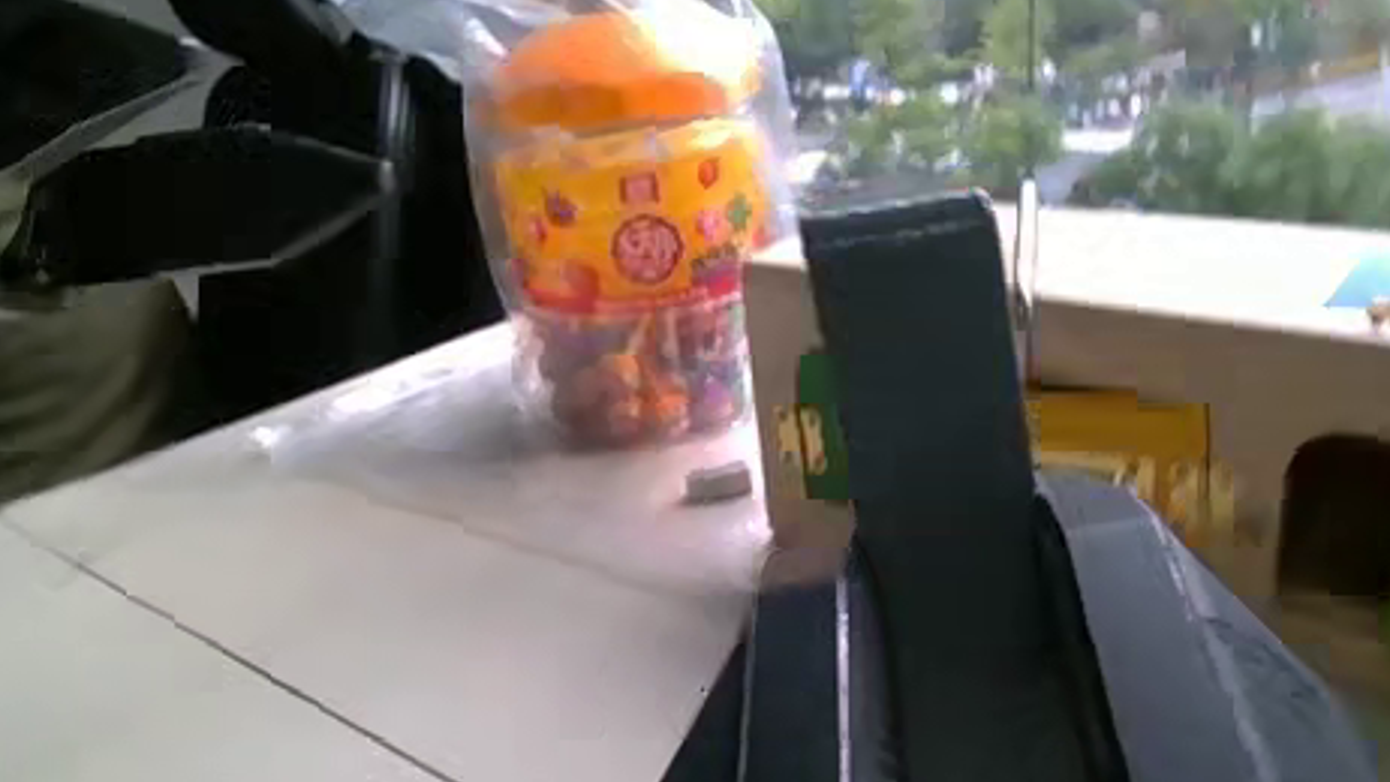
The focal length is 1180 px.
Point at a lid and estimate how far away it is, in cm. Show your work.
Pixel: (663, 61)
Edge pixels: (496, 73), (756, 47)
Apparent size = √((756 - 496)² + (73 - 47)²) = 261 px
True size ≈ 12.4 cm
Distance = focal length · true size / apparent size = 1180 · 12.4 / 261 = 56.1 cm
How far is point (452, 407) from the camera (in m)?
0.70
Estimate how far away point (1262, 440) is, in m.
0.36
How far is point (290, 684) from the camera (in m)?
0.44
